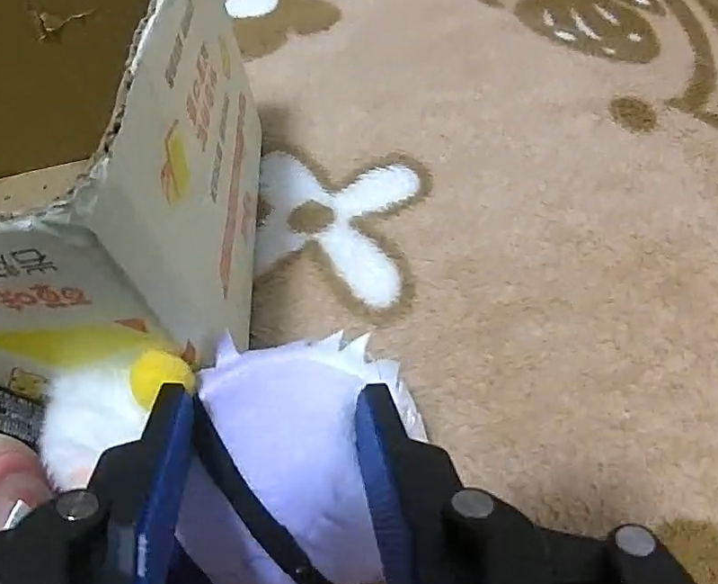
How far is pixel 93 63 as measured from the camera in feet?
0.66

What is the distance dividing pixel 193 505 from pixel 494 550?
0.06 metres

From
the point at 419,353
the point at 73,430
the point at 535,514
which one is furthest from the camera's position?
the point at 419,353

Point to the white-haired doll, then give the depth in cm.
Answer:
(286, 471), 10.2 cm

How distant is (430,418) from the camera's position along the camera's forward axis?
0.17 metres

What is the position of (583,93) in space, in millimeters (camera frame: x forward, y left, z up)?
(234, -109, 90)

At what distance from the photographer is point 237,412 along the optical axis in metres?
0.11

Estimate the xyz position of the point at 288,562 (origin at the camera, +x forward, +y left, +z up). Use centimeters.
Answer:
(10.1, 1.3, -5.4)

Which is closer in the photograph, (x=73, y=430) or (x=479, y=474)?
(x=73, y=430)

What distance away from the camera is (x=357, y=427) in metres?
0.10

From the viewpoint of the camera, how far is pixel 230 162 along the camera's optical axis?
0.17m

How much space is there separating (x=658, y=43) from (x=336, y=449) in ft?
0.95

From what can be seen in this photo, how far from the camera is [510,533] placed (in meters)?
0.07

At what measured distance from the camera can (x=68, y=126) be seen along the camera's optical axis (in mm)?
227

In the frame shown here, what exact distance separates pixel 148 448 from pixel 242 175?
123 mm

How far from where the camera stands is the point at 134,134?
10.4 centimetres

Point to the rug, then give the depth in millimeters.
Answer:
(591, 308), 178 millimeters

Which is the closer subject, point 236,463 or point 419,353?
point 236,463

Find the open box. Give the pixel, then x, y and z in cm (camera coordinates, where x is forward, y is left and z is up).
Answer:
(177,164), at (12.7, 4.4, 3.1)

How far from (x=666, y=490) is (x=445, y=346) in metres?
0.09
